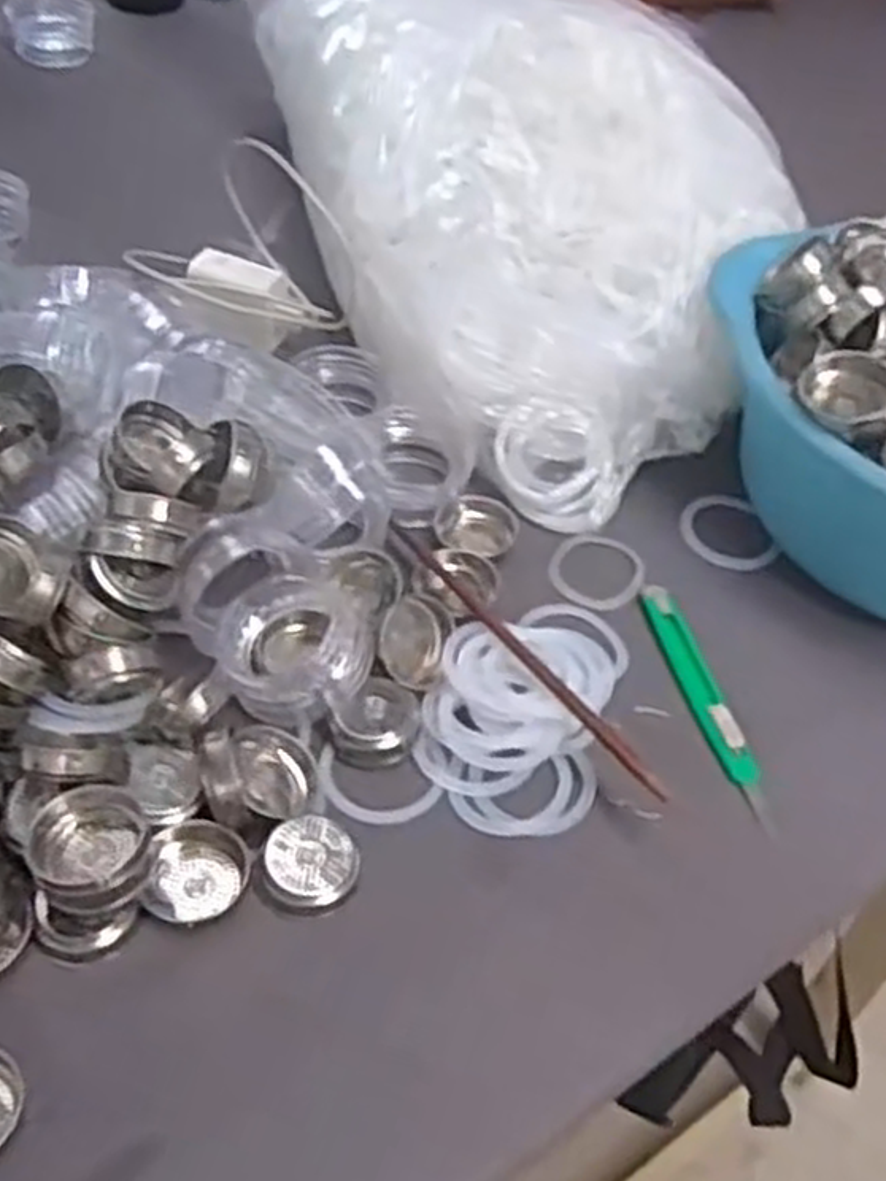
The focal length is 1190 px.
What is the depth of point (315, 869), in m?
0.498
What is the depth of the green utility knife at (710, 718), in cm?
59.4
